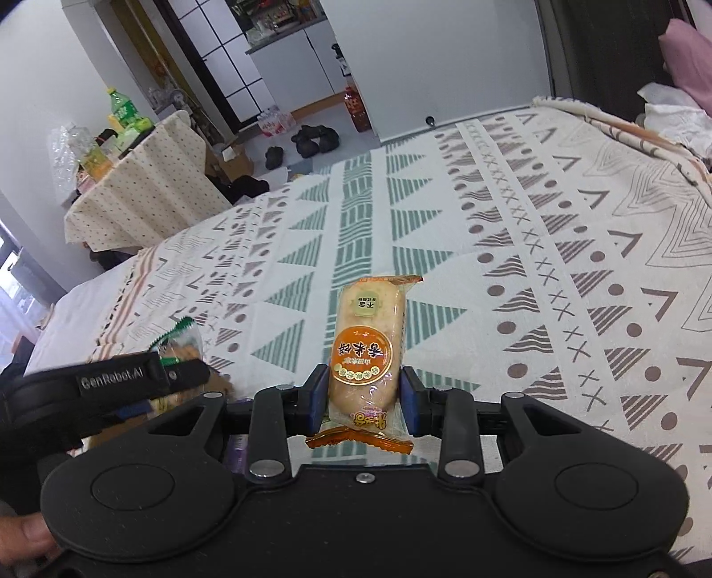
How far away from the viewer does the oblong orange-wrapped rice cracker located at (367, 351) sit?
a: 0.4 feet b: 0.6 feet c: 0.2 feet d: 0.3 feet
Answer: a: 0.4 feet
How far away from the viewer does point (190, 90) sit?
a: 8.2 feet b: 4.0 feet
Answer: a: 8.2 feet
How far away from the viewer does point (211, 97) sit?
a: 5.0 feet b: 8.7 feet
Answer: b: 8.7 feet
